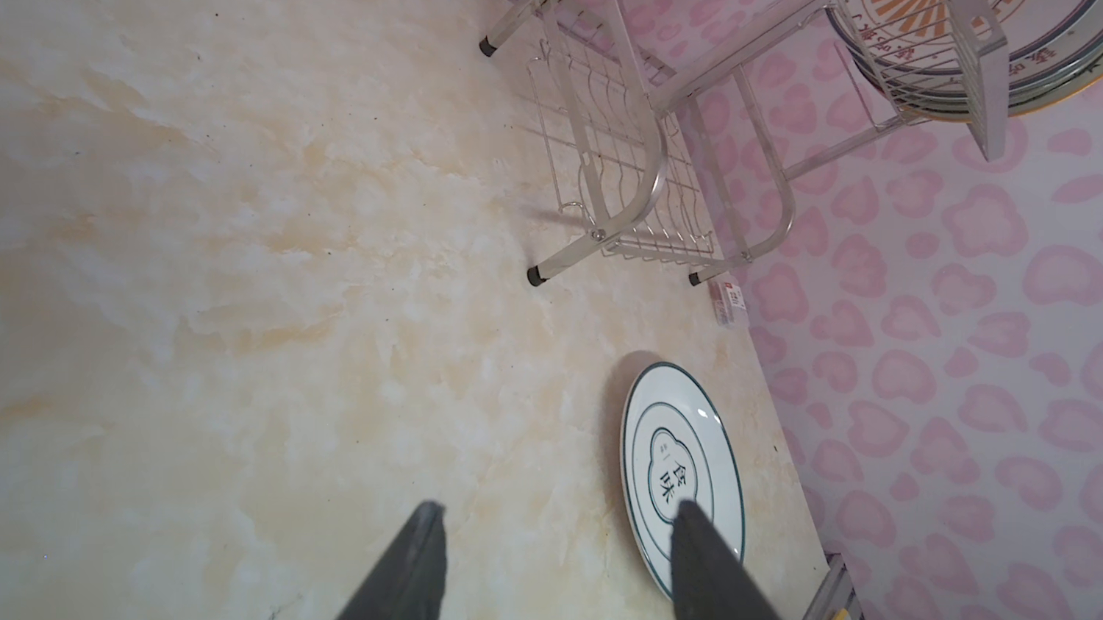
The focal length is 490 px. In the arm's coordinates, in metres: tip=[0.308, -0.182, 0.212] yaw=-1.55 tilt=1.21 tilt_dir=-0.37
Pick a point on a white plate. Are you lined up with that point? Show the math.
White plate: at (679, 460)
Where the gripper would land if lowered vertically: (209, 572)
Error right in the image ≈ 0.380 m
Error up in the image ≈ 0.093 m
Image right, in the arm's axes = (cos(yaw), sin(yaw)) = (cos(-1.55), sin(-1.55)) = (0.021, -1.000)
Image up, in the arm's axes = (-sin(yaw), cos(yaw)) = (1.000, 0.021)
Move = error right · image right + error up · image up = 0.380 · (0.021, -1.000) + 0.093 · (1.000, 0.021) = (0.101, -0.378) m
Goal = tip + move = (0.308, -0.182) + (0.101, -0.378) = (0.409, -0.560) m
Distance to move = √(0.101² + (-0.378)²) = 0.391 m
Lined up (within 0.02 m)? 0.391 ≥ 0.02, so no
